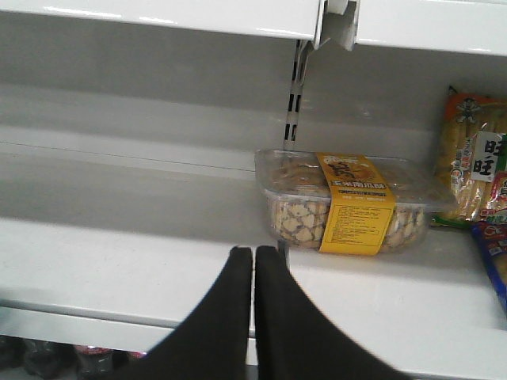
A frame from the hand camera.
<question>Tell me the sideways distance I'd have to cover to line up with the yellow label at [348, 202]. Round it.</question>
<answer>right: 11 centimetres</answer>
<question>Along the approach direction, how far is the yellow label at [348, 202] past the fingertips? Round it.</question>
<answer>about 31 centimetres</answer>
